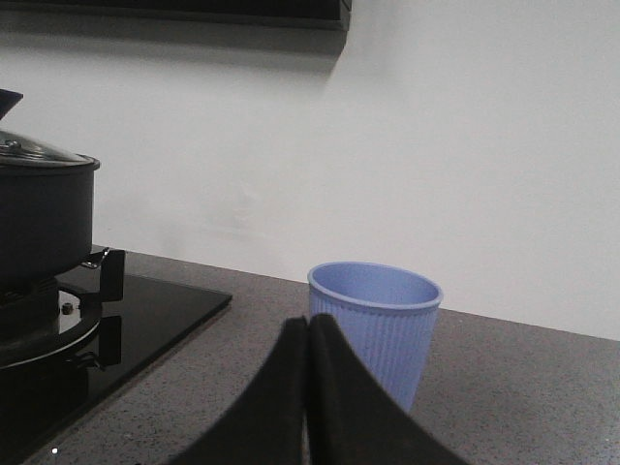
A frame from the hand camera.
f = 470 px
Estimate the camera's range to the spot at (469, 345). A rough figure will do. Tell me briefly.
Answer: Somewhere near 19 inches.
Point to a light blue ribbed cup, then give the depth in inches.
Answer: (375, 319), 10 inches
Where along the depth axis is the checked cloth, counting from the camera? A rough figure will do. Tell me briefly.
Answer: The camera can't see the checked cloth from here.
